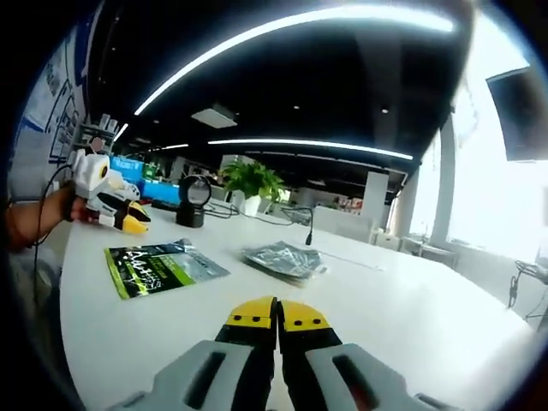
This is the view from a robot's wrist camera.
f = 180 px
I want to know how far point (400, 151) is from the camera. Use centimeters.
That's 327.6 centimeters.
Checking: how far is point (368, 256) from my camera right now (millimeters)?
It's about 594 millimeters away.
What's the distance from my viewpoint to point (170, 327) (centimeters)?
About 10.2 centimeters.
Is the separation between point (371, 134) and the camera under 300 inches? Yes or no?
Yes
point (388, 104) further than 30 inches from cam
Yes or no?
Yes
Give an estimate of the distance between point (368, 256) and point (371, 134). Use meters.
Approximately 3.353 meters.
